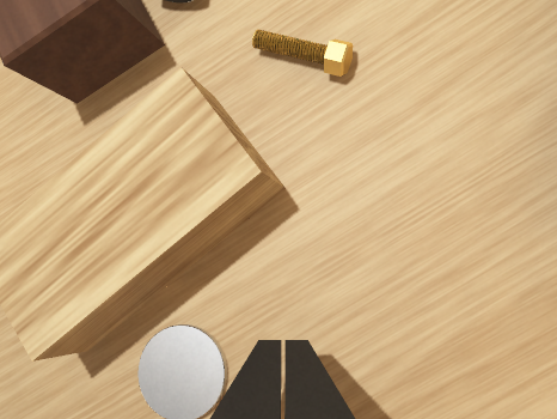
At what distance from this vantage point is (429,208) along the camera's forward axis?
0.13 metres

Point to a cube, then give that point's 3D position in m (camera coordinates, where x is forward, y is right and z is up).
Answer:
(61, 6), at (0.130, -0.050, 0.047)

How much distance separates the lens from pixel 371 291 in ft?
0.44

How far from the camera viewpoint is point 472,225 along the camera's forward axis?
129mm

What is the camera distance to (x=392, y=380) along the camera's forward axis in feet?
0.42

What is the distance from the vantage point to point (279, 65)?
0.483 feet

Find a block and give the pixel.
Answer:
(124, 219)

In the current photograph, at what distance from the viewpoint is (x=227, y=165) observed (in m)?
0.12

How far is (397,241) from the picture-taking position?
133 millimetres

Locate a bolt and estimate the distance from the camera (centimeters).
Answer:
[307, 50], 13.9 centimeters

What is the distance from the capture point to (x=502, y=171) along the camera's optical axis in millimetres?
129

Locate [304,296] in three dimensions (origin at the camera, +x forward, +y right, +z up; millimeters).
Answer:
(137, 6, -21)

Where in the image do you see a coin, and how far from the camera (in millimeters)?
(182, 372), 141 millimeters

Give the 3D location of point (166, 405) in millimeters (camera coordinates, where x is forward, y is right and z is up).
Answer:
(141, -27, -48)

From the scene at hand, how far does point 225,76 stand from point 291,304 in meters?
0.06

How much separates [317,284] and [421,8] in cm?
7.3
